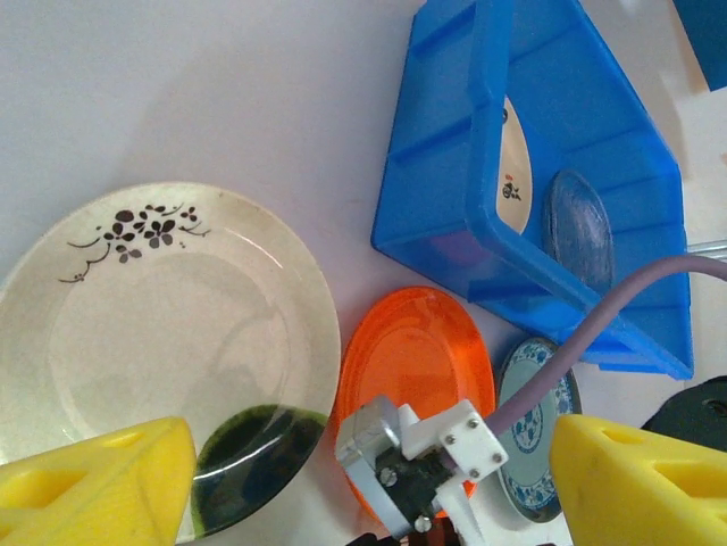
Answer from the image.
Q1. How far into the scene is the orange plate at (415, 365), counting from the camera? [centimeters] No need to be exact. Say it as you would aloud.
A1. twenty-nine centimetres

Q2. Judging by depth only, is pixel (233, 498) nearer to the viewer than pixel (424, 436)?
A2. no

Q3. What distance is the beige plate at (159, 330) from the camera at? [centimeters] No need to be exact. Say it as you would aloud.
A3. nineteen centimetres

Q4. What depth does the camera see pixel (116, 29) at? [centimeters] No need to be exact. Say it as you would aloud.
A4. twenty centimetres

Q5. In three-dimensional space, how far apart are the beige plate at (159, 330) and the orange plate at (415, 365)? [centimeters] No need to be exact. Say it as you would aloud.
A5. sixteen centimetres

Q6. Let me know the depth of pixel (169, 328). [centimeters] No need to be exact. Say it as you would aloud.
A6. twenty centimetres

